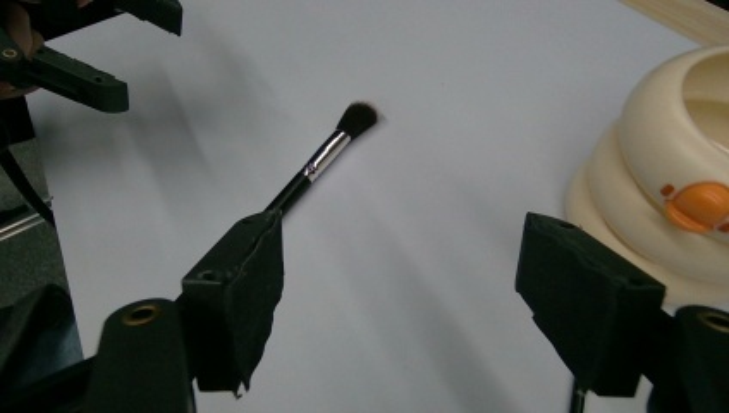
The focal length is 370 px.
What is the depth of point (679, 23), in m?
0.352
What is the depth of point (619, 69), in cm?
28.8
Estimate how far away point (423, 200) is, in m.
0.248
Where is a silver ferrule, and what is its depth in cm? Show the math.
Position in the image: (330, 150)
Endpoints: (306, 176), (346, 132)
Span in the image = √((346 - 306)² + (176 - 132)²) = 59 px
Real span ≈ 4.5 cm
Depth = focal length · real span / span in the image = 370 · 4.5 / 59 = 28.2 cm
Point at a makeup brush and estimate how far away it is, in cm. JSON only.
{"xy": [358, 119], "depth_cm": 28.5}
